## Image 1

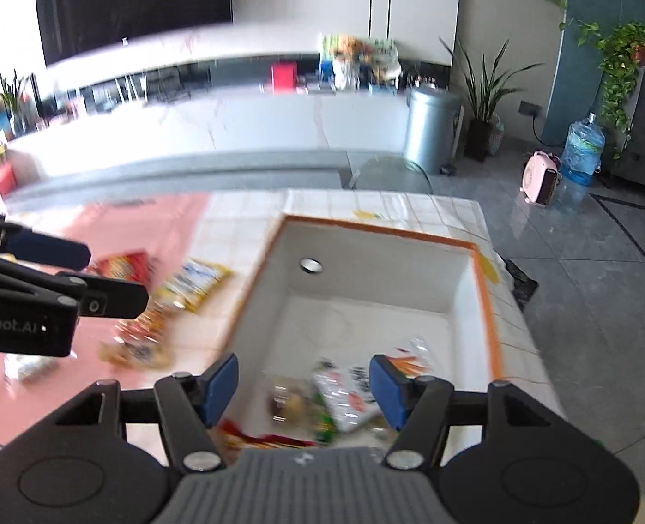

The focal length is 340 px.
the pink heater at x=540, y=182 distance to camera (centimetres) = 139.2
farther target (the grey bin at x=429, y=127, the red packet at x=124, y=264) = grey bin
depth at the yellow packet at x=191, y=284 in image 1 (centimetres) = 42.9
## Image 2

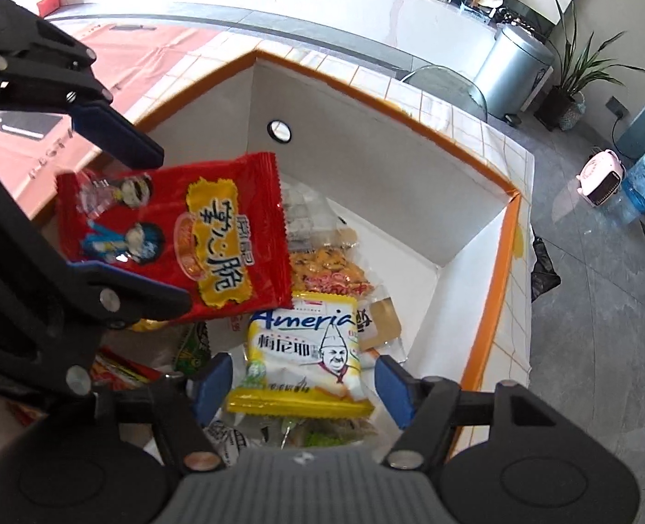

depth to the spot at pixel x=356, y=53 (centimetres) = 127.6
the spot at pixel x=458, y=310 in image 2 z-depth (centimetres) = 20.7
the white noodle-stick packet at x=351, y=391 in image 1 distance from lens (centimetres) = 31.3
